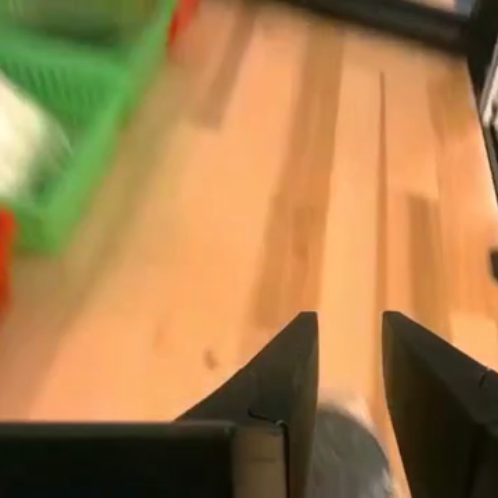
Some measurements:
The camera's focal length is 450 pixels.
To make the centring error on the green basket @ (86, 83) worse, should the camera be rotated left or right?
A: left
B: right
B
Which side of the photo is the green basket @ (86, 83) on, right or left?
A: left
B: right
A
